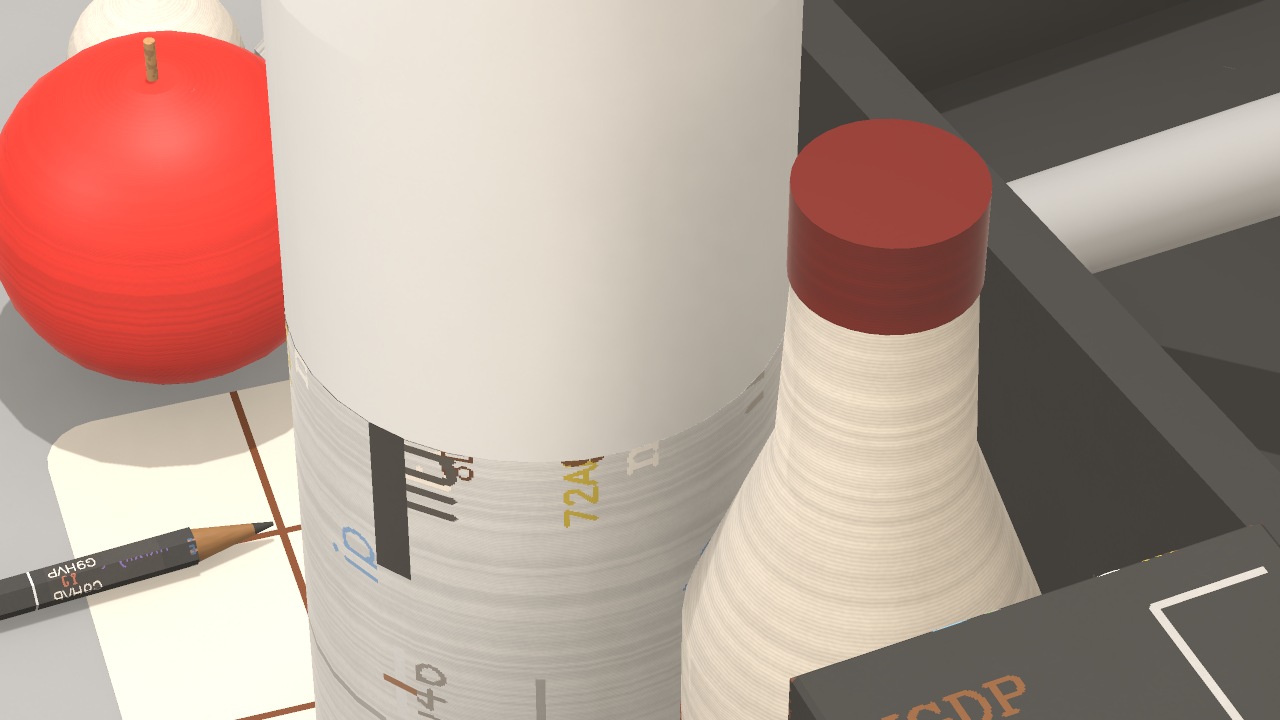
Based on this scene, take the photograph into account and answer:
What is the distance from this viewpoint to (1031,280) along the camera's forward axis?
0.73 metres

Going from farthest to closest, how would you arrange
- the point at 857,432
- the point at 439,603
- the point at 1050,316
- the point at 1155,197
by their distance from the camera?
the point at 1155,197
the point at 1050,316
the point at 439,603
the point at 857,432

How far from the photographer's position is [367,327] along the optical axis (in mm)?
640

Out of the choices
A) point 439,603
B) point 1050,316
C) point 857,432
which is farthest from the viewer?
point 1050,316

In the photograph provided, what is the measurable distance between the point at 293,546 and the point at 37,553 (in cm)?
5.5

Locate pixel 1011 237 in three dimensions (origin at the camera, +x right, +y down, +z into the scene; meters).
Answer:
(0.070, -0.023, 0.744)

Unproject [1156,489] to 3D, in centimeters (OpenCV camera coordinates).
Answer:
(9.4, 2.3, 71.3)

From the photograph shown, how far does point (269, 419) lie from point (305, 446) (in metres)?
0.20

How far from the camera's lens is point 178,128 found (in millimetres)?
843

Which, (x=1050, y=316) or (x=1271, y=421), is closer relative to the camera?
(x=1050, y=316)

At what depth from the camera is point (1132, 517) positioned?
28.54 inches

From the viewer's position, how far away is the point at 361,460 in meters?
0.66

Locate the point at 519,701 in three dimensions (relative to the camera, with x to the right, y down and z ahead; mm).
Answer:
(-21, 60, 687)

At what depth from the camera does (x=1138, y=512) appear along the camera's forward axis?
2.369 ft

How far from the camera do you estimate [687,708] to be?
0.65 metres

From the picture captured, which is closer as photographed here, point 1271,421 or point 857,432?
point 857,432

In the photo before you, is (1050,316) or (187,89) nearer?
(1050,316)

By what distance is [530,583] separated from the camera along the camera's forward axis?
26.25 inches

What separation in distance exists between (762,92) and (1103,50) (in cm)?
36.9

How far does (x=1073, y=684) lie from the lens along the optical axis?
51.1cm

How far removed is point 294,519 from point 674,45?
0.28 meters

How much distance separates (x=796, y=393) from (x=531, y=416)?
2.26 inches

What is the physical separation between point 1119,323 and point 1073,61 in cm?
25.6
